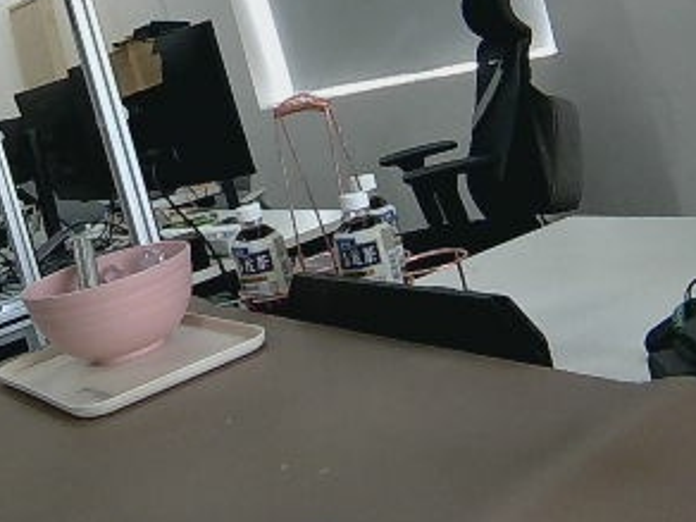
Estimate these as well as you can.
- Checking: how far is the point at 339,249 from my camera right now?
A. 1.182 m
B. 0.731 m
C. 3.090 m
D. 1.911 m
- A
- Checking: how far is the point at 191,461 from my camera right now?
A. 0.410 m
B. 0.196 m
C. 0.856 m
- C
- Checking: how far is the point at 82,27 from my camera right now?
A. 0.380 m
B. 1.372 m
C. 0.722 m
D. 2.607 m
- B
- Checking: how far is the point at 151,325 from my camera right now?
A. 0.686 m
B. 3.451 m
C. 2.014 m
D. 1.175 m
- D
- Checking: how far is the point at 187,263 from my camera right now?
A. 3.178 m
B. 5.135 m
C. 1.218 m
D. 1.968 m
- C
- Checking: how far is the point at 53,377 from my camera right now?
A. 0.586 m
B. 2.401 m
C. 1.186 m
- C
